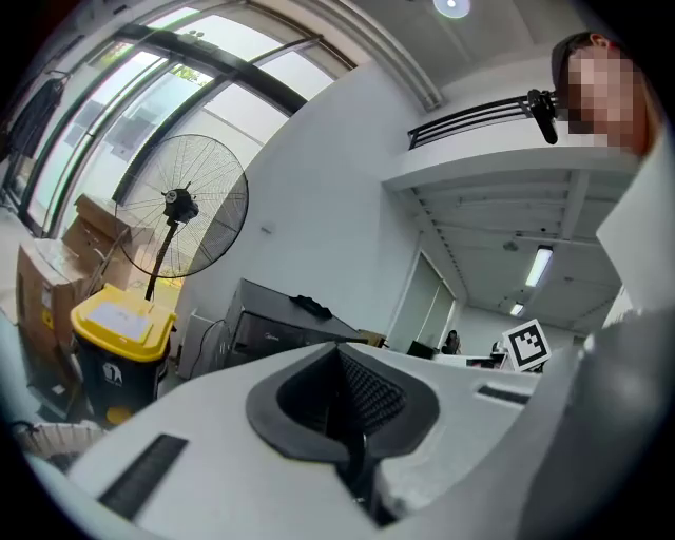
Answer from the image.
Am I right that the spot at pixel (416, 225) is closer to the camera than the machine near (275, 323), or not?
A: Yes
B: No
B: No
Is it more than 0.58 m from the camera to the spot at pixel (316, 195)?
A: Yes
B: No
A: Yes
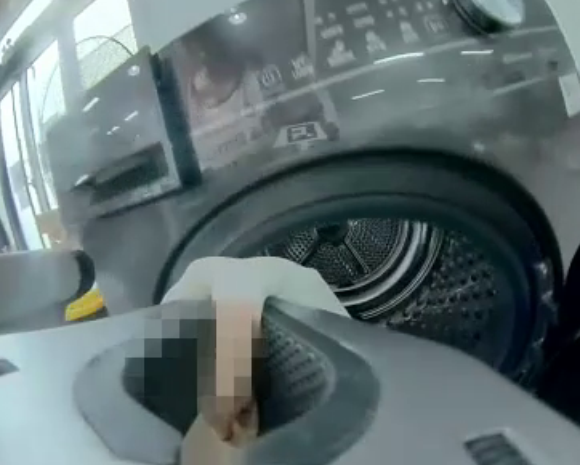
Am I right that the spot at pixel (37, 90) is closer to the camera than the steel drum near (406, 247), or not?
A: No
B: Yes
A: No
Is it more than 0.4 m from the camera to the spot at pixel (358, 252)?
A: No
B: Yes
B: Yes
